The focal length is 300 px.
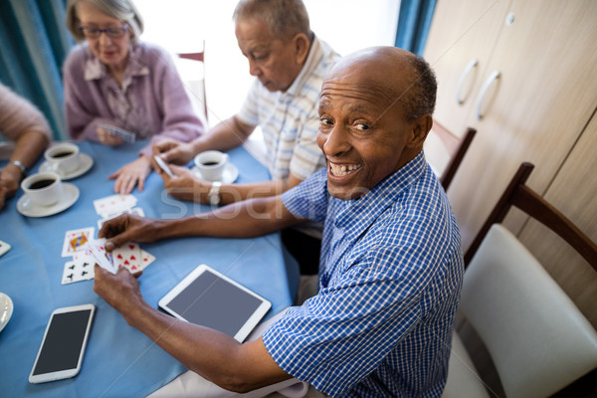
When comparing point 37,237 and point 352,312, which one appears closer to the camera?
point 352,312

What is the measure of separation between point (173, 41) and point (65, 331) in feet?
5.47

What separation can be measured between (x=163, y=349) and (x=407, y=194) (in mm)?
648

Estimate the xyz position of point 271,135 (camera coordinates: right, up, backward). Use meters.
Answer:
(-0.13, 0.30, -1.43)

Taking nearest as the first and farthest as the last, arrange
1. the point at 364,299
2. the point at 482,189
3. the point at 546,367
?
the point at 364,299, the point at 546,367, the point at 482,189

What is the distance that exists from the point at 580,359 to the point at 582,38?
1008mm

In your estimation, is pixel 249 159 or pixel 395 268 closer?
pixel 395 268

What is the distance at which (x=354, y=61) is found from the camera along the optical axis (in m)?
0.65

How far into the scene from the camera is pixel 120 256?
0.85m

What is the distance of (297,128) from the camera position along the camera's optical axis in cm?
124

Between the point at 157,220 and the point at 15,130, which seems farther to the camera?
the point at 15,130

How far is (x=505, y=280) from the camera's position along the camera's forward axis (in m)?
0.88

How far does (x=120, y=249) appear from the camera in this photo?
87 centimetres

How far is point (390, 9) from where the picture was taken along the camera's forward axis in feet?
6.31

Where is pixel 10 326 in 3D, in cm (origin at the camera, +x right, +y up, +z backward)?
(-65, -29, -67)

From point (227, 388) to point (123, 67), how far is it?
157 cm

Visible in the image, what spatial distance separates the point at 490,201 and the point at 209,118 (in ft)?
5.54

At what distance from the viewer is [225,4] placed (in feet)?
5.14

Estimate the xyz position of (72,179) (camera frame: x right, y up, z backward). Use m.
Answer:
(-0.86, 0.07, -1.13)

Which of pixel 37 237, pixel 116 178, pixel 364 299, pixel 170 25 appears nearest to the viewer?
pixel 364 299

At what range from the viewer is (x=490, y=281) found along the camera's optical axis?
932 mm

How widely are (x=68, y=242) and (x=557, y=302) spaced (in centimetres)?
134

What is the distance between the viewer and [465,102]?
1.61 meters
